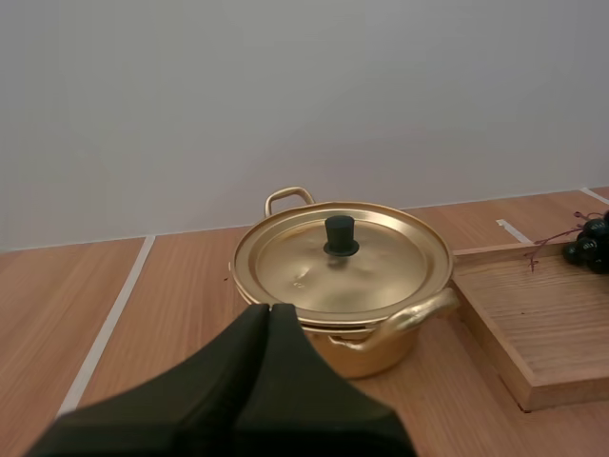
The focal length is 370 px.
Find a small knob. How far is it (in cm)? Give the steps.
Location: (341, 236)
Opposite edges: (341, 215), (341, 256)
Apparent span = 256 - 215 = 41 px
Actual span ≈ 3.1 cm
Distance from the camera = focal length · actual span / apparent span = 370 · 3.1 / 41 = 28.0 cm
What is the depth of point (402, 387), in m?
0.264
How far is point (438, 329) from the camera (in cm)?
31.1
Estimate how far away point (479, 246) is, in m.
0.422
